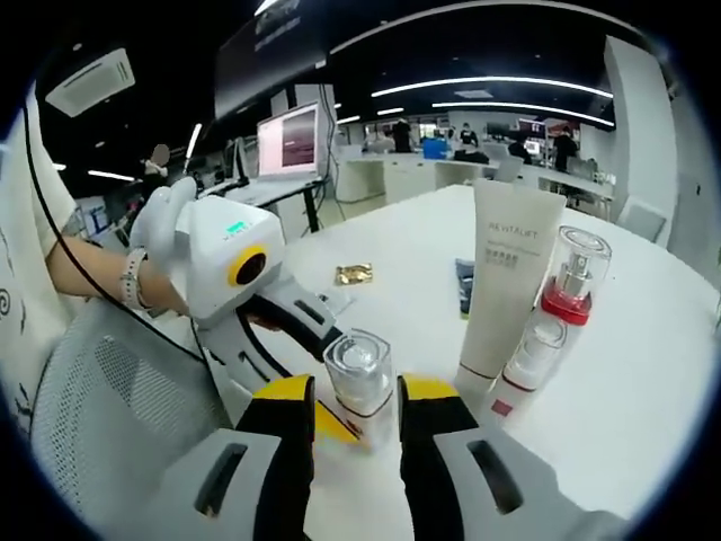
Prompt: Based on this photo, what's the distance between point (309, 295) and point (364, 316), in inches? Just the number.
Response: 5.8

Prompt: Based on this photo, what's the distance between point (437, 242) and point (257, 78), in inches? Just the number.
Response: 28.0

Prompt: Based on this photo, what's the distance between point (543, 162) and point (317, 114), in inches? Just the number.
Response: 182.4

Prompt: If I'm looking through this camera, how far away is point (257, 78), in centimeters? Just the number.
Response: 50.2

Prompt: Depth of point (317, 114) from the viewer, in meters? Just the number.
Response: 0.569

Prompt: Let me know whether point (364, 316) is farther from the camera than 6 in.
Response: Yep.

